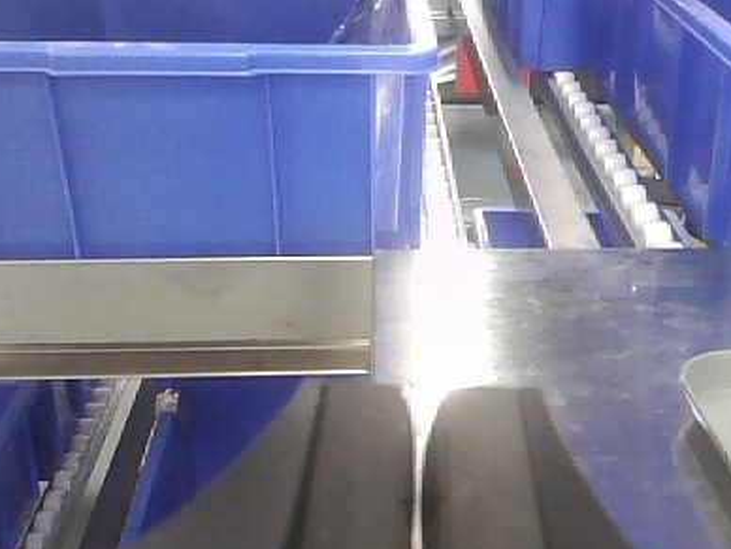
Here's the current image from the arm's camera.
Between pixel (61, 429) and pixel (445, 289), the nearer to the camera turns out to be pixel (445, 289).
Pixel (534, 285) has a depth from the camera of 56.5 cm.
Comparing how far pixel (537, 402) and pixel (449, 527) are from the camera, the farther is pixel (537, 402).
Of the two, pixel (270, 361) and pixel (596, 421), the farther is pixel (270, 361).
Pixel (534, 285) lies at a distance from pixel (270, 361) of about 20.1 cm.
